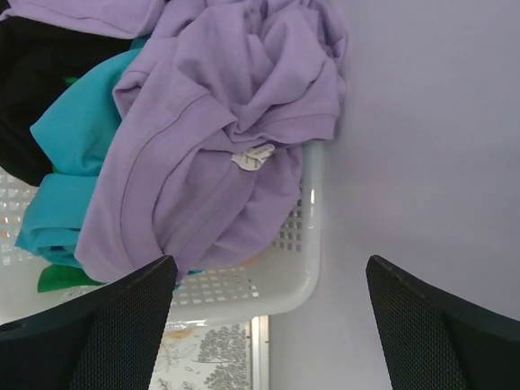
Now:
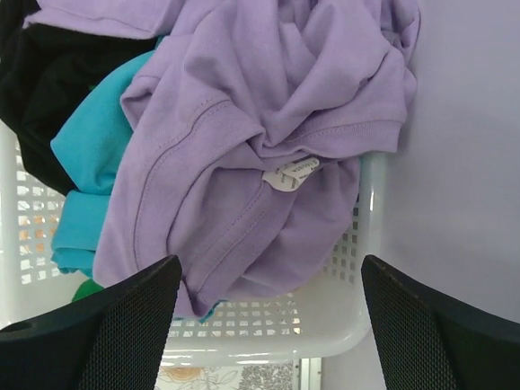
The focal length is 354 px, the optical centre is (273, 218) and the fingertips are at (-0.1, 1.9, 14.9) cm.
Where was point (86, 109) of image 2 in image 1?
[71, 98]
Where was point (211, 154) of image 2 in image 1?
[196, 137]
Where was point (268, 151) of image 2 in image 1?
[238, 136]
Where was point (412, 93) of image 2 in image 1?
[343, 94]
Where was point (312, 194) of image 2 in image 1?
[268, 174]
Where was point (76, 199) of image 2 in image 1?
[58, 181]
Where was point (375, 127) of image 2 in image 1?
[317, 119]
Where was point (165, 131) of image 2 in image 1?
[154, 118]
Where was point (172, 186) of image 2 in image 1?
[159, 165]
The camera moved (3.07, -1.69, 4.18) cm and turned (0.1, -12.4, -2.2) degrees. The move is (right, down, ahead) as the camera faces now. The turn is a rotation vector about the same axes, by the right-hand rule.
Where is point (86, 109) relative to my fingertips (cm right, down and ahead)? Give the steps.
Same point in image 1: (71, 98)
Lens distortion: small
Without the rotation = (71, 98) rotated by (-0.1, 12.4, 2.2) degrees = (167, 104)
Parallax in x = 167 − 86 = 81 px
Pixels from centre = 167 − 273 = -106 px
Depth = (focal length × move right − pixels from centre × move ahead) / parallax = (354 × 3.07 − (-106) × 4.18) / 81 = (1086.78 − (-443.08)) / 81 = 1529.86 / 81 = 18.9 cm
Right of the camera = (x − centre x) × depth / focal length = (86 − 273) × 18.9 / 354 = -10.0 cm
Down from the camera = (y − centre y) × depth / focal length = (109 − 218) × 18.9 / 354 = -5.8 cm
From the fingertips = (right, down, depth) − fingertips = (-10.0, -5.8, 18.9) − (-0.1, 1.9, 14.9) = (-9.9, -7.7, 4.0) cm
Between the fingers? no
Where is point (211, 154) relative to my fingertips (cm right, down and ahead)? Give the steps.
Same point in image 1: (196, 137)
Lens distortion: small
Without the rotation = (196, 137) rotated by (-0.1, 12.4, 2.2) degrees = (277, 138)
Parallax in x = 277 − 211 = 66 px
Pixels from centre = 277 − 273 = 4 px
Depth = (focal length × move right − pixels from centre × move ahead) / parallax = (354 × 3.07 − 4 × 4.18) / 66 = (1086.78 − 16.72) / 66 = 1070.06 / 66 = 16.2 cm
Right of the camera = (x − centre x) × depth / focal length = (211 − 273) × 16.2 / 354 = -2.8 cm
Down from the camera = (y − centre y) × depth / focal length = (154 − 218) × 16.2 / 354 = -2.9 cm
From the fingertips = (right, down, depth) − fingertips = (-2.8, -2.9, 16.2) − (-0.1, 1.9, 14.9) = (-2.7, -4.8, 1.3) cm
Between the fingers? no
